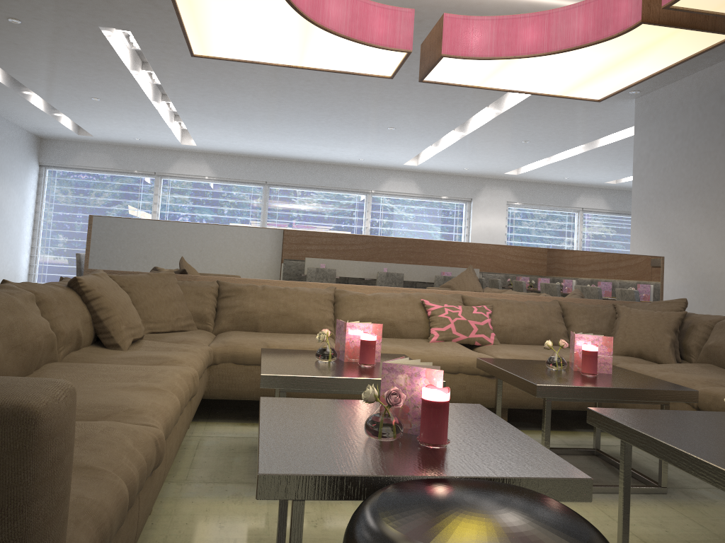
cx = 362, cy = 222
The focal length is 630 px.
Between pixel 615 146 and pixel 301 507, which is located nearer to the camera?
pixel 301 507

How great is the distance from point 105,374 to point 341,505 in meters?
0.89

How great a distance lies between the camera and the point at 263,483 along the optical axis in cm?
114

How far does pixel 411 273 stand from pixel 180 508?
231 centimetres

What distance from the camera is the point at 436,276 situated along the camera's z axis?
405cm

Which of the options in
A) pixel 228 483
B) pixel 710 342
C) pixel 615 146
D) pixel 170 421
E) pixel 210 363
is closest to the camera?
pixel 170 421

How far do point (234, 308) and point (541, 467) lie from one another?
248 centimetres

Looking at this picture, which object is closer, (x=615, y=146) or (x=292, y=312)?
(x=292, y=312)

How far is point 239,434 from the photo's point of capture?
2.87m

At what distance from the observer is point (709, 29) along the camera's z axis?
2.66 meters

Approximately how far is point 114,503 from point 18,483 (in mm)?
451

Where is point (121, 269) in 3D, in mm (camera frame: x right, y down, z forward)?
(-1447, 285, 3756)

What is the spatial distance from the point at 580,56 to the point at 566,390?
1671mm

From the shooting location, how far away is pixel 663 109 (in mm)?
5302

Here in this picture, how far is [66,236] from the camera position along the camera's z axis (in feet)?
32.7

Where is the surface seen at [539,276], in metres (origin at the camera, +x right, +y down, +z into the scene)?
(1.18, 0.36, 4.17)

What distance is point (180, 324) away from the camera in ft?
10.8

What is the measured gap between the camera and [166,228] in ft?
12.5

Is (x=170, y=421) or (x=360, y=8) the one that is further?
(x=360, y=8)

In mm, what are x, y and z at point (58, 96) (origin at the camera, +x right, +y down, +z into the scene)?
(-3428, -1420, 7057)

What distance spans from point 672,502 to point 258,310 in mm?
2173

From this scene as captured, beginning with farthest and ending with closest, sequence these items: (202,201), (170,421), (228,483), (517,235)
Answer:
(517,235) > (202,201) > (228,483) > (170,421)

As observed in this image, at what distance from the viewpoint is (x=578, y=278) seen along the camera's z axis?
4207mm
